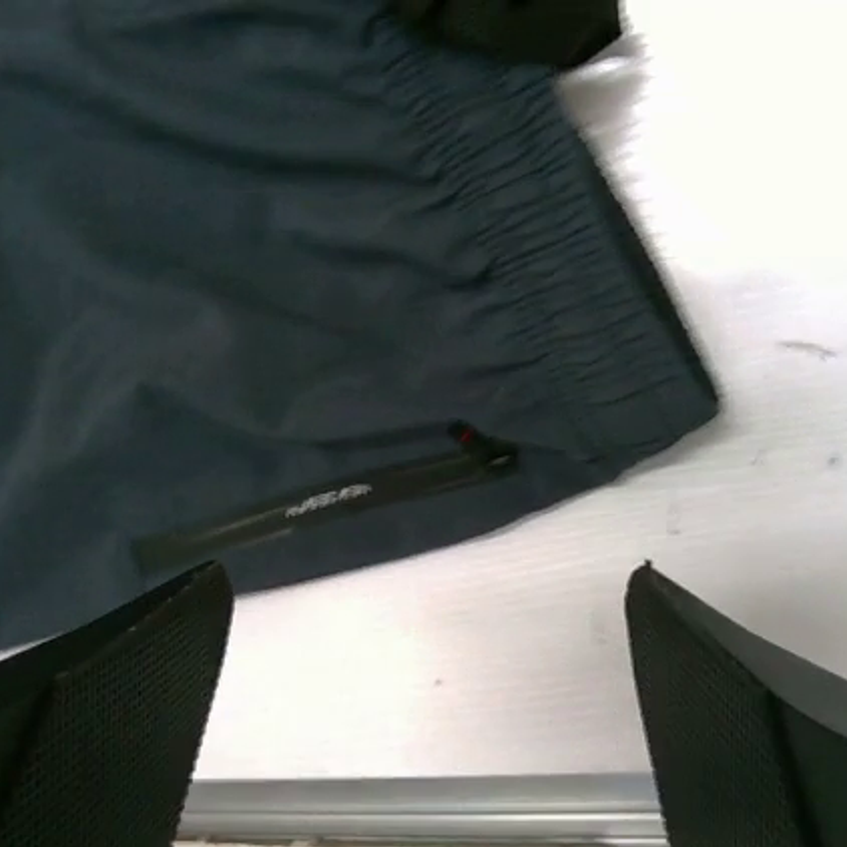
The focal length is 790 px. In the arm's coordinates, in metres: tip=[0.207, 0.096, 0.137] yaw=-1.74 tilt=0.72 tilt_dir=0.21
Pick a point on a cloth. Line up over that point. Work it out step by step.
Cloth: at (169, 265)
Spot straight below the gripper: (553, 467)
Offset right in the picture ≈ -0.139 m
Offset up in the picture ≈ 0.067 m
Picture right, in the arm's axes = (cos(yaw), sin(yaw)) = (cos(-1.74), sin(-1.74)) = (-0.168, -0.986)
Picture up, in the arm's axes = (-sin(yaw), cos(yaw)) = (0.986, -0.168)
Move = offset right × picture right + offset up × picture up = -0.139 × (-0.168, -0.986) + 0.067 × (0.986, -0.168) = (0.089, 0.126) m
Target = tip + move = (0.207, 0.096) + (0.089, 0.126) = (0.296, 0.222) m
Distance to move = √(0.089² + 0.126²) = 0.154 m
Already lined up (within 0.02 m)? 0.154 ≥ 0.02, so no
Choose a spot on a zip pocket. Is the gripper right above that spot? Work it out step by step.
Zip pocket: at (482, 460)
Spot straight below the gripper: (553, 467)
Offset right in the picture ≈ -0.024 m
Offset up in the picture ≈ 0.001 m
Picture right, in the arm's axes = (cos(yaw), sin(yaw)) = (cos(-1.74), sin(-1.74)) = (-0.168, -0.986)
Picture up, in the arm's axes = (-sin(yaw), cos(yaw)) = (0.986, -0.168)
Move = offset right × picture right + offset up × picture up = -0.024 × (-0.168, -0.986) + 0.001 × (0.986, -0.168) = (0.005, 0.023) m
Target = tip + move = (0.207, 0.096) + (0.005, 0.023) = (0.212, 0.119) m
Distance to move = √(0.005² + 0.023²) = 0.024 m
Lined up (within 0.02 m)? 0.024 ≥ 0.02, so no
